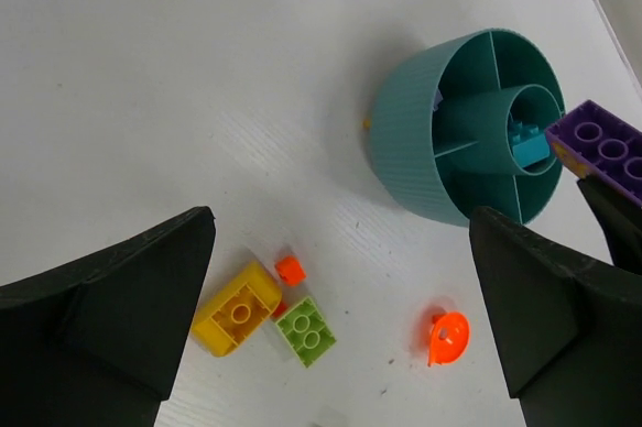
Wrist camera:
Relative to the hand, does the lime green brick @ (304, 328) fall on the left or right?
left

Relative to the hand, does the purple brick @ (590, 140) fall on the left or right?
right

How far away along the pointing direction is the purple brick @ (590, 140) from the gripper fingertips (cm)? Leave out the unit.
7.2

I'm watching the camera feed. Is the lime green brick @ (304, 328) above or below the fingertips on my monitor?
below

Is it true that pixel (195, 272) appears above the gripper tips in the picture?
no

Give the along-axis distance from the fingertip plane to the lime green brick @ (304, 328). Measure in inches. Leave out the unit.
1.0

